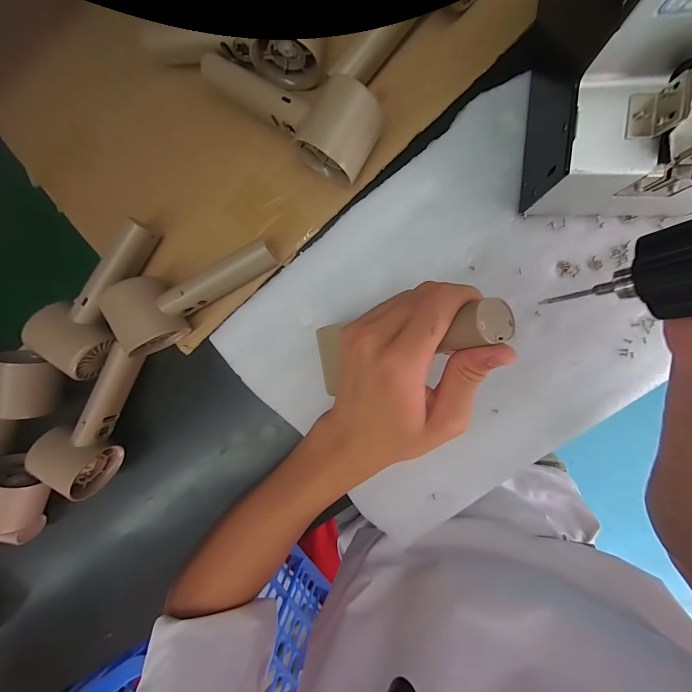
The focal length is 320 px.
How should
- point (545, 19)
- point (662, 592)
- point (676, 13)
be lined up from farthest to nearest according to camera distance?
point (662, 592) > point (545, 19) > point (676, 13)

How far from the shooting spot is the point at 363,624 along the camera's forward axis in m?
0.25

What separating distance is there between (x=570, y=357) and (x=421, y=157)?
216 millimetres

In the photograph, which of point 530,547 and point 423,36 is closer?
point 423,36

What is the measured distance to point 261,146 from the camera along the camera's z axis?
0.30 meters

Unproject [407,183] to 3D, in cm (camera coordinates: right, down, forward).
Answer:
(5.4, -14.3, 28.2)

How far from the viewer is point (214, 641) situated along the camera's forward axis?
8.83 inches

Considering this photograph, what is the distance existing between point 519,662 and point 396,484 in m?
0.14

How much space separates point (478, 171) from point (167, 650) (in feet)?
1.43

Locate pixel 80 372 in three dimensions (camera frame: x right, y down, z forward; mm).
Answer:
(-246, 25, 299)

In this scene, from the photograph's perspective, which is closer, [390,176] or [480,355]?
[480,355]

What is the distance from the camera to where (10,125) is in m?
0.34

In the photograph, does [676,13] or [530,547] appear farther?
[530,547]

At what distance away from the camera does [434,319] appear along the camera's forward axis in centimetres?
16.1

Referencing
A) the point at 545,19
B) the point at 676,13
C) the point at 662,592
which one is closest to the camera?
the point at 676,13

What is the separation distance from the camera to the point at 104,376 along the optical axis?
30.6 cm

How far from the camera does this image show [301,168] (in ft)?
0.97

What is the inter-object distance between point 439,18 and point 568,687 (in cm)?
47.4

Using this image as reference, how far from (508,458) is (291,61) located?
38.8cm

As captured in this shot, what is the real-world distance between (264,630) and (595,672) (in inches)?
8.36

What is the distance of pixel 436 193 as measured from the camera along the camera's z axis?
0.922ft

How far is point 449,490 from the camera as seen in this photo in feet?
0.97

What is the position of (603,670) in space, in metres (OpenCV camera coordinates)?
(0.152, 0.191, 0.189)
